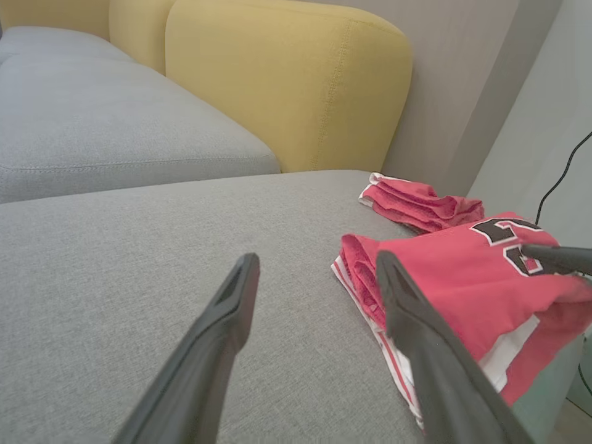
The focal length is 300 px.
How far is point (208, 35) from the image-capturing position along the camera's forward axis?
42.13 inches

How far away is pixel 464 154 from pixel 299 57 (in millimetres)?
515

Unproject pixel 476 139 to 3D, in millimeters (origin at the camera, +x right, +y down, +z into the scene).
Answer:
(507, -233, 817)

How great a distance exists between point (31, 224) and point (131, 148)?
1.063 feet

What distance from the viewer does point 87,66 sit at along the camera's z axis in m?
1.066

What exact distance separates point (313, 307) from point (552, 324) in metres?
0.191

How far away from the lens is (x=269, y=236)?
338 millimetres

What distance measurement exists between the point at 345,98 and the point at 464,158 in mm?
404

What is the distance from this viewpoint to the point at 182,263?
0.275 m

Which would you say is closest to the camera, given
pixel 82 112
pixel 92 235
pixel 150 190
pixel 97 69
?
pixel 92 235

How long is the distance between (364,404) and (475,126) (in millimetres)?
815

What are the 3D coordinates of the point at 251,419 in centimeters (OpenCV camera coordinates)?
(-2.7, 12.0, 17.8)

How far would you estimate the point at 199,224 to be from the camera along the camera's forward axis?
33.7 cm

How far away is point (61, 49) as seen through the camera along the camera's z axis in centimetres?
135.6

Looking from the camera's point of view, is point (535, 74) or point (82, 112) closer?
point (82, 112)

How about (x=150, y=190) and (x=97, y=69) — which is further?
(x=97, y=69)

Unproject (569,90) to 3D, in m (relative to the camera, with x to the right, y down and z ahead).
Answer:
(0.739, -0.359, 0.752)

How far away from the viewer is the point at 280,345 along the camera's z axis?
0.223 meters

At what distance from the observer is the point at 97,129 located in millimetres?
591

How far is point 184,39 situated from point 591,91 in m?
1.377

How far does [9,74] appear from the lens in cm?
89.3

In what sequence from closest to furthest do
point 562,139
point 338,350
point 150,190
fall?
point 338,350 < point 150,190 < point 562,139

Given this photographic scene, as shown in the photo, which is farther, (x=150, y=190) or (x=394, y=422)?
(x=150, y=190)
